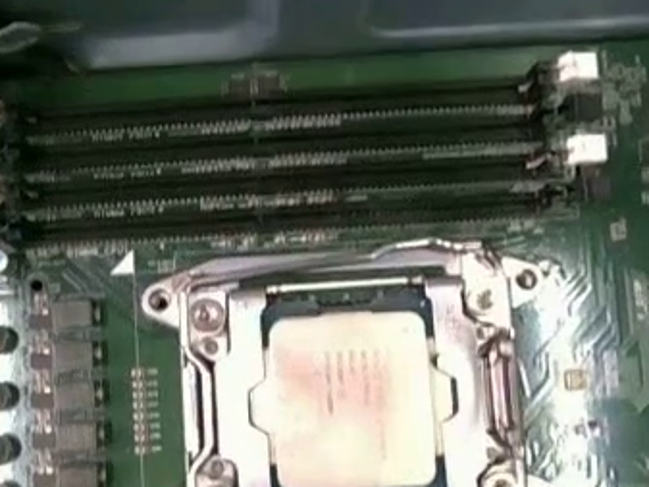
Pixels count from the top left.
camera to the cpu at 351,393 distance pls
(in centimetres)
Approximately 18.6 centimetres
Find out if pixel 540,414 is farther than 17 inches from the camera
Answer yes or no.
No
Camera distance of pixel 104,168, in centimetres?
Approximately 19.7 centimetres
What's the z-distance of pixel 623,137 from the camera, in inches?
Approximately 8.3 inches
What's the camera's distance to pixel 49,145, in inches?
Approximately 7.7 inches
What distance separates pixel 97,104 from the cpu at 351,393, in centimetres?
Approximately 9.9 centimetres
